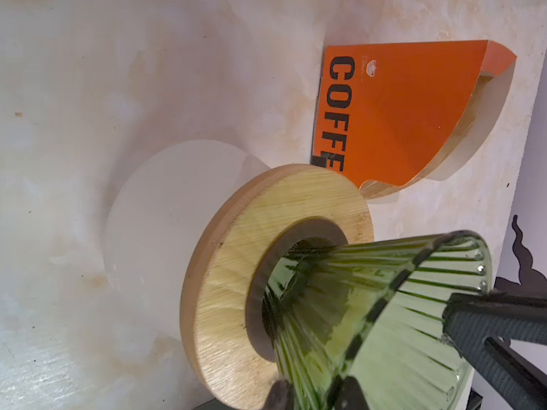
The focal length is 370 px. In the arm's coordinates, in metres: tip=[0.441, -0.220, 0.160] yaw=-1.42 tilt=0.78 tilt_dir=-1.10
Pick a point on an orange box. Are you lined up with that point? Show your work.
Orange box: pixel (412, 101)
Spot straight below the gripper: (211, 324)
Offset right in the image ≈ 0.147 m
Offset up in the image ≈ 0.069 m
Image right, in the arm's axes = (cos(yaw), sin(yaw)) = (cos(-1.42), sin(-1.42)) = (0.150, -0.989)
Image up, in the arm's axes = (-sin(yaw), cos(yaw)) = (0.989, 0.150)
Move = offset right · image right + offset up · image up = 0.147 · (0.150, -0.989) + 0.069 · (0.989, 0.150) = (0.090, -0.135) m
New position = tip + move = (0.441, -0.220) + (0.090, -0.135) = (0.531, -0.355) m
Distance to move = √(0.090² + (-0.135)²) = 0.162 m
Lined up (within 0.02 m)? 0.162 ≥ 0.02, so no
